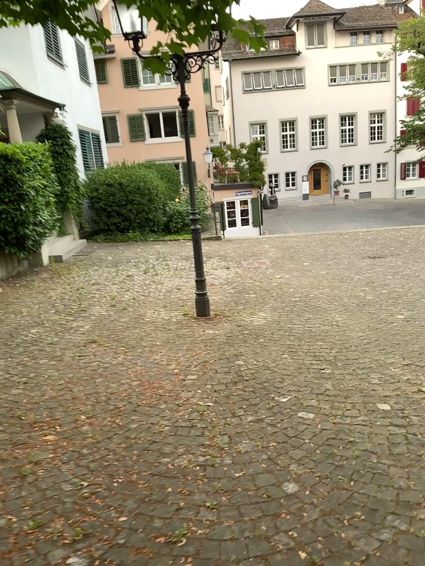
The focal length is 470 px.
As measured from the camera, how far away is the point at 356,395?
3379 millimetres

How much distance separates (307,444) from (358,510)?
61 cm

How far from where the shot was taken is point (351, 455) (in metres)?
2.62

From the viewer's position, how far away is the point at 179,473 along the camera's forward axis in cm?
258

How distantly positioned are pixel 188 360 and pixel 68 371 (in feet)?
3.51

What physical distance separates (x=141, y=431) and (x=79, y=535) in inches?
37.2

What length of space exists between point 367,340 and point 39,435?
3043mm

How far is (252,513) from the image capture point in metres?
2.22

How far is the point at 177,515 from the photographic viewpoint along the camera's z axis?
7.36 feet

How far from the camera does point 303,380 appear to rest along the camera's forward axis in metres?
3.72

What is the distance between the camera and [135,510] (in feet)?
7.53

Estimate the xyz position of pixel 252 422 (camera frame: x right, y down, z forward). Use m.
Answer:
(0.26, 0.92, 3.09)

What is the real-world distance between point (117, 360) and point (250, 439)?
1928 mm

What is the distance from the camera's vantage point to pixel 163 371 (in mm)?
4086

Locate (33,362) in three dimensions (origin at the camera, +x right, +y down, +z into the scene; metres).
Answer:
(-1.72, 0.78, 4.50)

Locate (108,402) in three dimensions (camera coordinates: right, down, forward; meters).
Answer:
(-0.79, 0.91, 3.54)

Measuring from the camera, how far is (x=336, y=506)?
223 centimetres
